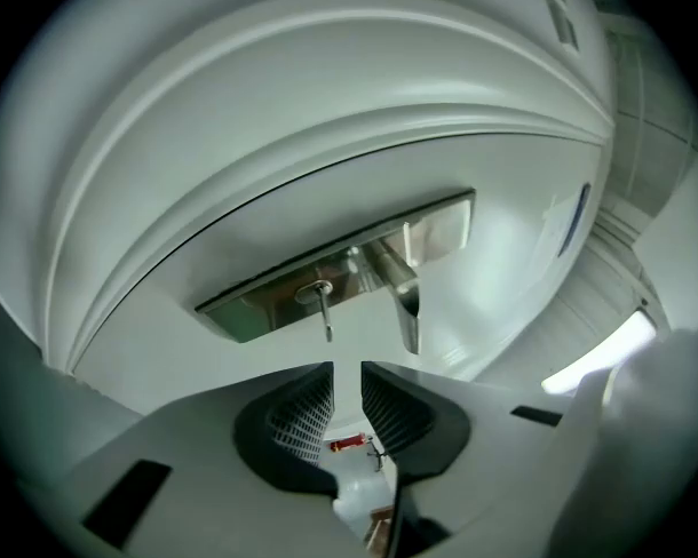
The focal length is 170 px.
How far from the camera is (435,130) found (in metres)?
0.108

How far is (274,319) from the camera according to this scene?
17.3 centimetres

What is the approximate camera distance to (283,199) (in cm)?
11.8

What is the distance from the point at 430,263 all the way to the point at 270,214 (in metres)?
0.193

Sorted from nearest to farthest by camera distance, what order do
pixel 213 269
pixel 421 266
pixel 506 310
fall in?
pixel 213 269 → pixel 421 266 → pixel 506 310

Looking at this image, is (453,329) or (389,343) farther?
(453,329)

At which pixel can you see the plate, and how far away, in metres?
[258, 305], 0.156 metres

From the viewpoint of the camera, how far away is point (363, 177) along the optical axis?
0.124 metres

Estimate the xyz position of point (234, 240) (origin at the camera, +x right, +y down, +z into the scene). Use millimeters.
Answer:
(-94, -32, 125)

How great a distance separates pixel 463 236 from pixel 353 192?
0.493 feet

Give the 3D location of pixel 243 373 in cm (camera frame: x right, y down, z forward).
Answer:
(-18.6, 16.6, 25.4)

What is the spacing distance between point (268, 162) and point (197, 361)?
30.0 centimetres

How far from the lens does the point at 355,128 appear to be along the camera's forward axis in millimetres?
95

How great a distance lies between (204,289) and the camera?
140mm

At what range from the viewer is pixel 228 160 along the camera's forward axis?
0.083m

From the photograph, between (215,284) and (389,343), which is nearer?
(215,284)

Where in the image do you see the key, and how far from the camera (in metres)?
(323, 308), 0.166 metres

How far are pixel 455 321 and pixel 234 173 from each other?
0.465m

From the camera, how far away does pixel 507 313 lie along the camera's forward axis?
517 mm
